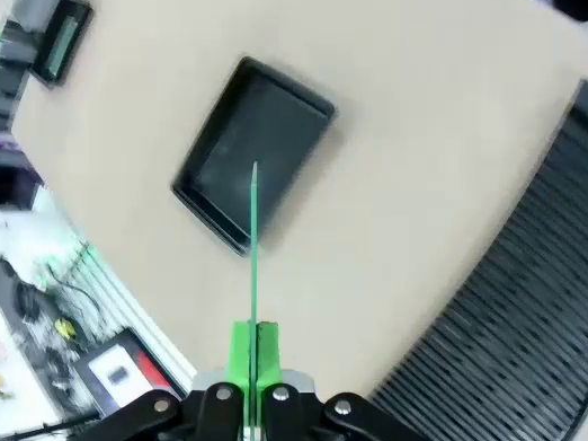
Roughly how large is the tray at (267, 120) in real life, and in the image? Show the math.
True span ~ 19.1 cm
Opposite edges: (205, 224), (292, 79)
Span in pixels = sqrt((292 - 205)**2 + (224 - 79)**2) = 169 px
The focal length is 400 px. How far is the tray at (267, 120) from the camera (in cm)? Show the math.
Depth = focal length * true span / span in pixels = 400 * 19.1 / 169 = 45.2 cm
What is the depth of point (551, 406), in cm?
26.4
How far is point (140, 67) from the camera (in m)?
0.573
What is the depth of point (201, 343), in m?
0.514
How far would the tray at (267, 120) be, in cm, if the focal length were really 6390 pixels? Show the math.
Depth = focal length * true span / span in pixels = 6390 * 19.1 / 169 = 722.2 cm
